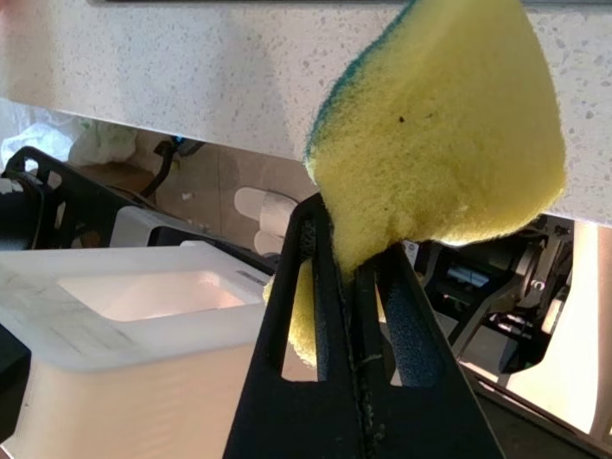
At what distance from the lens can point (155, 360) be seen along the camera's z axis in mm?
276

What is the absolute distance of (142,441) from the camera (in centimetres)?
28.6

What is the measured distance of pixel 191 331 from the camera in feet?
1.050

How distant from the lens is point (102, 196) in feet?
1.906

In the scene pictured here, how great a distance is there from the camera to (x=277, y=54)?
37.5cm

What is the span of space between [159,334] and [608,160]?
9.71 inches

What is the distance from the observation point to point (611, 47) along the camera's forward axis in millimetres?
259

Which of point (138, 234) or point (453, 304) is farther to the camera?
point (453, 304)

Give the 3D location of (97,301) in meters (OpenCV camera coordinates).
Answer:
(-0.134, 0.046, 0.349)

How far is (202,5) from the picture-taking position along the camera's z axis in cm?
40.3

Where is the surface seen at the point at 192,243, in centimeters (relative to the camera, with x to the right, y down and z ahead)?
(-10.5, 1.3, 51.1)

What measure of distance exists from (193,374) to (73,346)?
0.067m

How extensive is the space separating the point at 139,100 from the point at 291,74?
17.0 cm

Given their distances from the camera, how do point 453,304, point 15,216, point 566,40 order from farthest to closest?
1. point 453,304
2. point 15,216
3. point 566,40

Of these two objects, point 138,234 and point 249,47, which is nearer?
point 249,47

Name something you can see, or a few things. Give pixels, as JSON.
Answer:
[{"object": "yellow-and-green sponge", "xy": [439, 116]}]

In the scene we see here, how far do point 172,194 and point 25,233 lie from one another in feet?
4.635

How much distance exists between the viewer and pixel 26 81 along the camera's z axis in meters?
0.580
